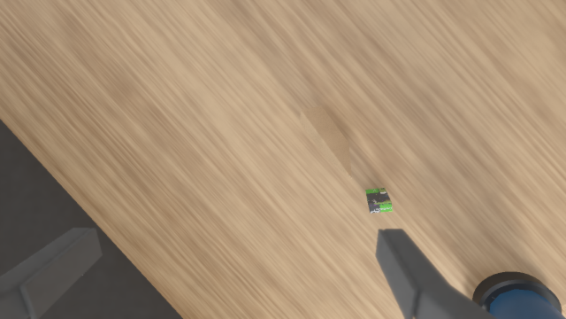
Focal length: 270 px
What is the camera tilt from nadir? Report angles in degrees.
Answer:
about 17 degrees
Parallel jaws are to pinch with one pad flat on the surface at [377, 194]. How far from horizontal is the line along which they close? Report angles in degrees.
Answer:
about 0 degrees
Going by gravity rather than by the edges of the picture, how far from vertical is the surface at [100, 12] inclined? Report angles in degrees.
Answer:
about 90 degrees
